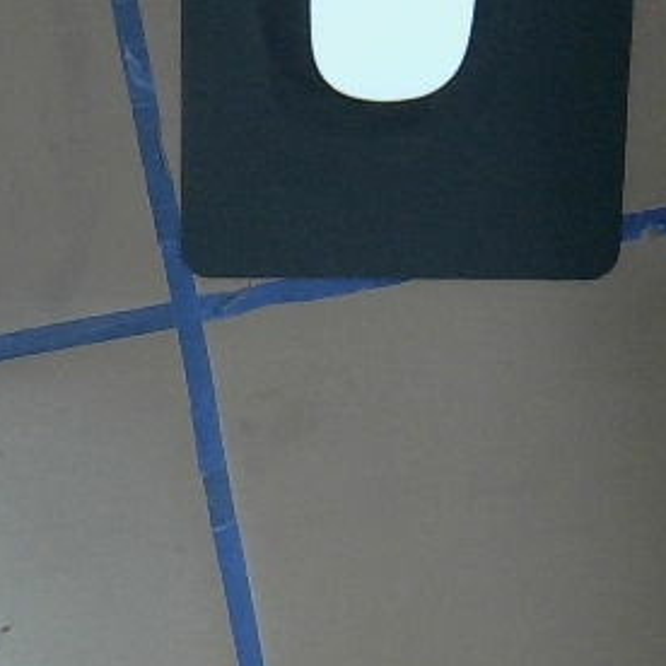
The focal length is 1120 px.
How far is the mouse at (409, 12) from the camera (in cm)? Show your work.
True span ≈ 5.8 cm
Endpoints: (310, 12), (474, 12)
Apparent span = 474 − 310 = 164 px
Depth = focal length × true span / apparent span = 1120 × 5.8 / 164 = 39.6 cm
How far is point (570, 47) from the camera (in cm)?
40.8
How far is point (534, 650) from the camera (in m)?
0.446
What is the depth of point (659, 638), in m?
0.445
